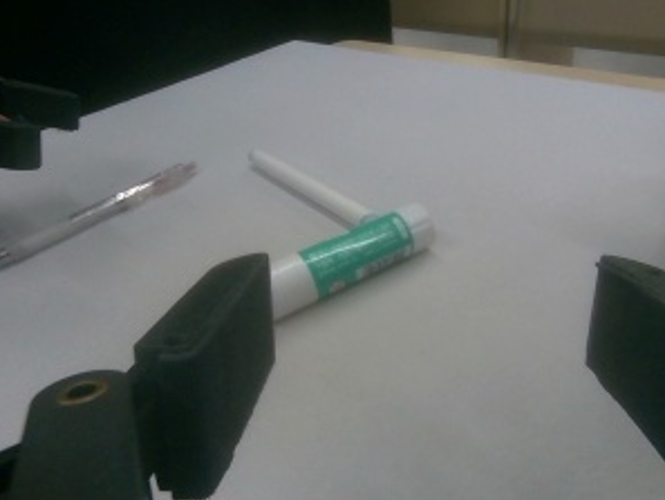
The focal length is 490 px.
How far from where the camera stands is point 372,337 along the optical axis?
0.221 m

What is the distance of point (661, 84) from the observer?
44.8 centimetres

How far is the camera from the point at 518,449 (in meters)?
0.166

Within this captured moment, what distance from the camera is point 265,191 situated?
34.8 centimetres

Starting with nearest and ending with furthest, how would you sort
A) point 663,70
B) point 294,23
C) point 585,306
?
point 585,306 → point 294,23 → point 663,70

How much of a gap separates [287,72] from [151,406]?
545 millimetres

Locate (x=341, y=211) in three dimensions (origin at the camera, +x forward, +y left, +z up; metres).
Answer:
(0.297, -0.006, 0.023)

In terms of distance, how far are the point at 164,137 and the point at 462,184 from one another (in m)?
0.281

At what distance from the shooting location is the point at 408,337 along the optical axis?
0.218 meters

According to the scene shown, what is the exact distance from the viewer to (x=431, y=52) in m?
0.624

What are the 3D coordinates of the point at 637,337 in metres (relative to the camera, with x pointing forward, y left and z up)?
(0.080, -0.054, -0.015)

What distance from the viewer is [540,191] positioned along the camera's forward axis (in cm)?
29.3

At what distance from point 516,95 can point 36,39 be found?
31.81 inches

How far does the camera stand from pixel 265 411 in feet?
0.656

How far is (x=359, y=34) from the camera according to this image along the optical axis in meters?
1.404

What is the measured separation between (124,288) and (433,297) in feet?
0.563

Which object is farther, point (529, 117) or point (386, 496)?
point (529, 117)

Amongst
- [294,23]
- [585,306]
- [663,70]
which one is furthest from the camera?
[663,70]

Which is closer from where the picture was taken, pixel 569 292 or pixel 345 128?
pixel 569 292

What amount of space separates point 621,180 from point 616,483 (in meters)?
0.205

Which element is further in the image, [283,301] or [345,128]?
[345,128]

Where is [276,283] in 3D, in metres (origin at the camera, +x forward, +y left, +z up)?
(0.228, 0.025, -0.015)

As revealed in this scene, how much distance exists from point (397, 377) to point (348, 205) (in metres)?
0.125
